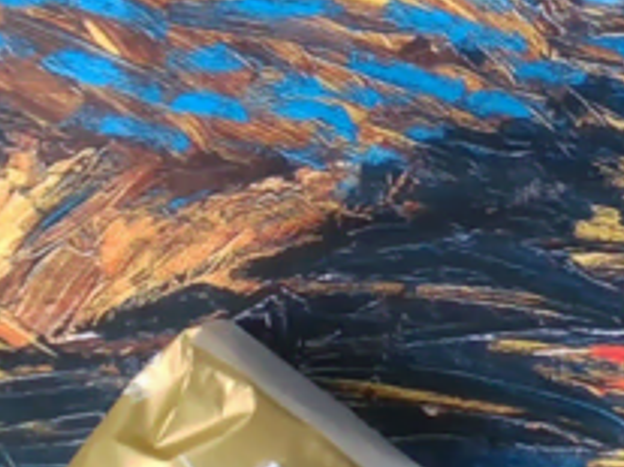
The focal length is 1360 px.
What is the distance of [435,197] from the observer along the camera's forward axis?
15.83 inches

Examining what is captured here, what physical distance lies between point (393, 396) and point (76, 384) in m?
0.09

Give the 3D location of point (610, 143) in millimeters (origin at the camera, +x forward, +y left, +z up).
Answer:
(396, -88, 27)

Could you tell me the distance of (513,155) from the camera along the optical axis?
399 millimetres

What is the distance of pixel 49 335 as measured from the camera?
423 millimetres

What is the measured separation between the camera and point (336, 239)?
1.344ft

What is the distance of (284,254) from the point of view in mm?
412

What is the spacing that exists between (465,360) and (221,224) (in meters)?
0.08

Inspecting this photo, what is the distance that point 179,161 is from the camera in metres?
0.42

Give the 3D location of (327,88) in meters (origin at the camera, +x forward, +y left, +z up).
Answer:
(0.410, -0.005, 0.043)

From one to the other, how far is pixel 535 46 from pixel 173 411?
148mm

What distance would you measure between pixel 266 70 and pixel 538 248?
96 millimetres

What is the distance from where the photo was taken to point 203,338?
0.38 meters

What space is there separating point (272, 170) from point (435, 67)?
0.186 feet

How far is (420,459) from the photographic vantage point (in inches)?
15.96

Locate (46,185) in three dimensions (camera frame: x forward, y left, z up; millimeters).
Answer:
(424, 77, 14)

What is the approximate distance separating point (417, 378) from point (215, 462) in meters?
0.07

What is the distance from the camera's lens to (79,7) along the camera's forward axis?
42.3 cm
